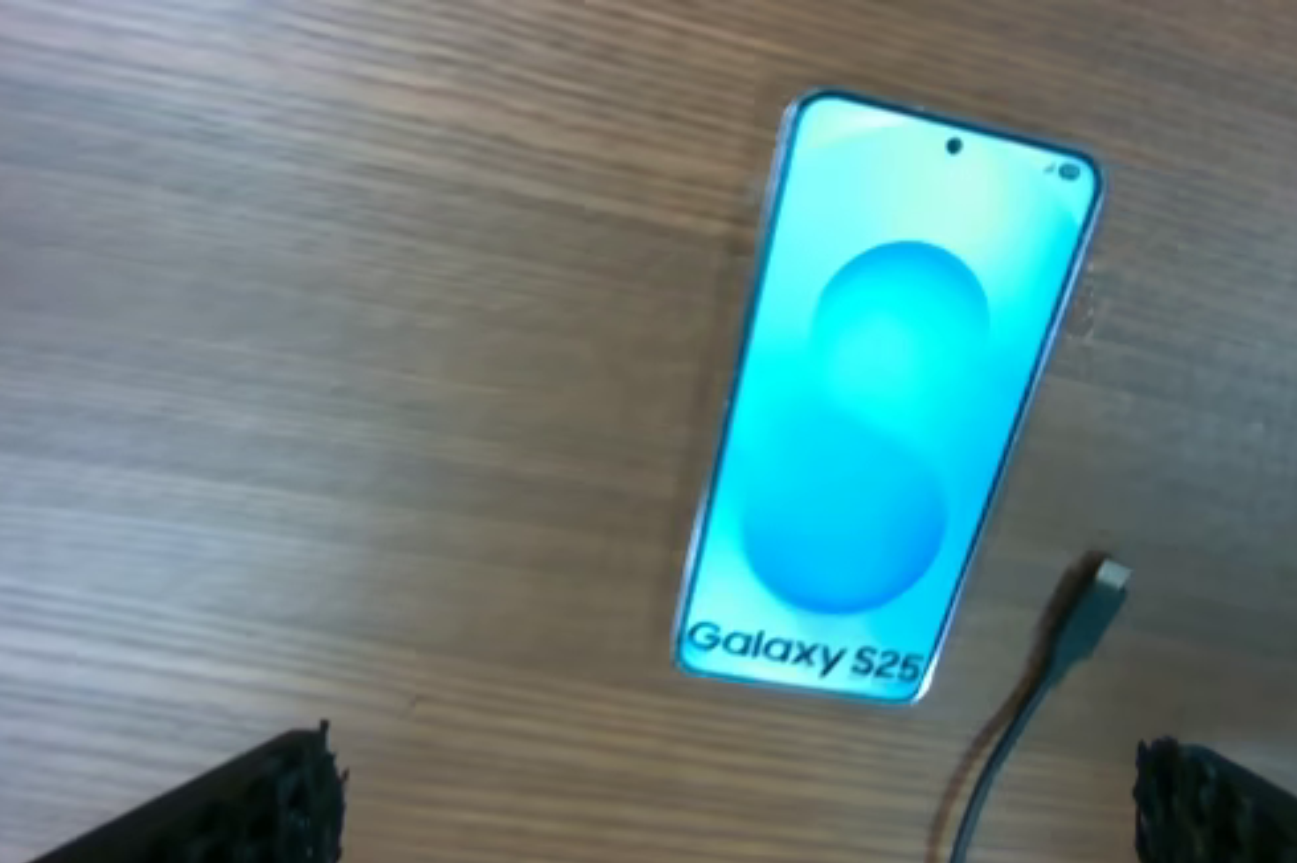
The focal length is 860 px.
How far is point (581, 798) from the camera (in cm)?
24.7
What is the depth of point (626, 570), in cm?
21.9
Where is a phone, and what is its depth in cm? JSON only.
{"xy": [933, 210], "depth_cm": 18.2}
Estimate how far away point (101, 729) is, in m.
0.225
